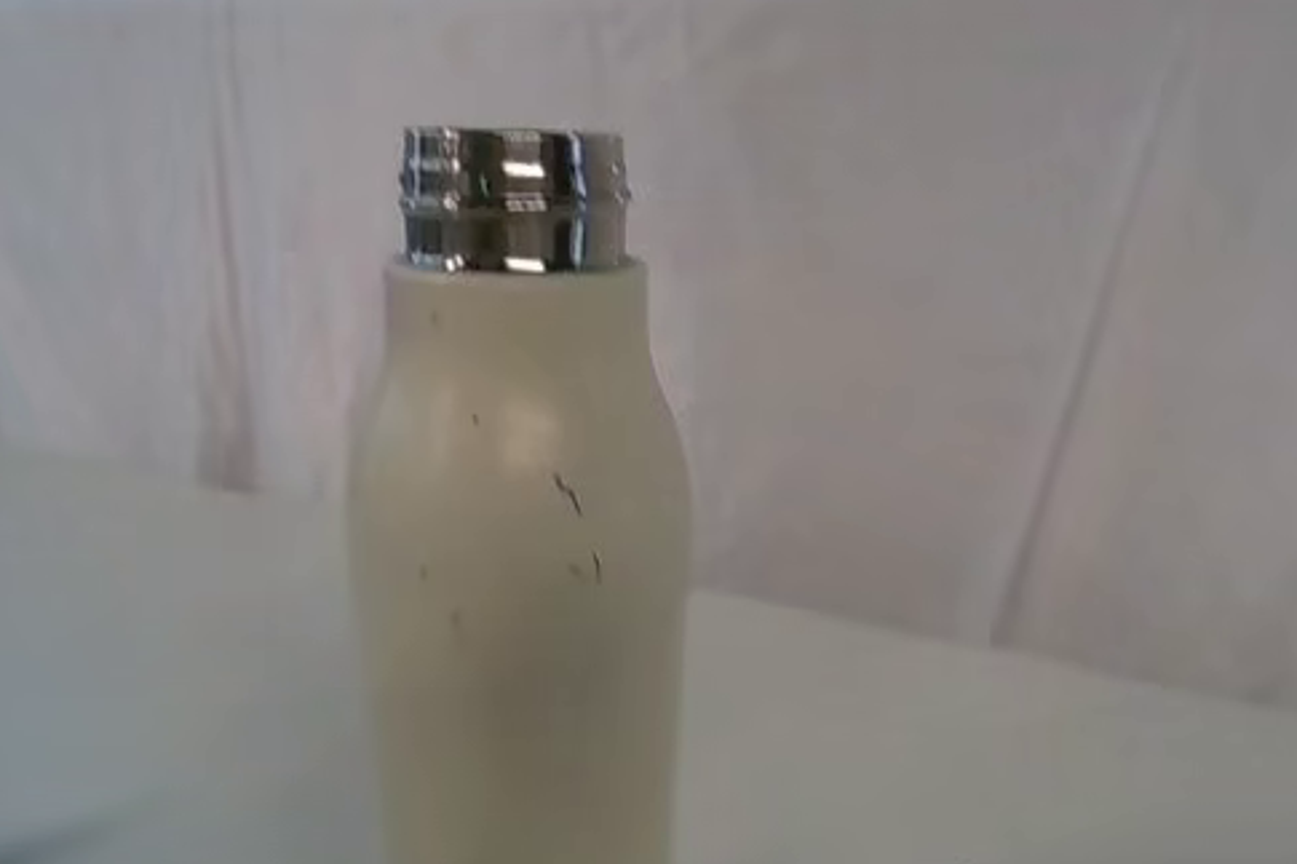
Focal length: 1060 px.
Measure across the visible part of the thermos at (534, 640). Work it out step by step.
Physical span ≈ 6.1 cm
Opposite edges: (362, 640), (680, 640)
Span in pixels = 680 - 362 = 318 px
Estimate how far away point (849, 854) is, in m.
0.359
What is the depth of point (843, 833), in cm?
37.1
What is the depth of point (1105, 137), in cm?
46.2
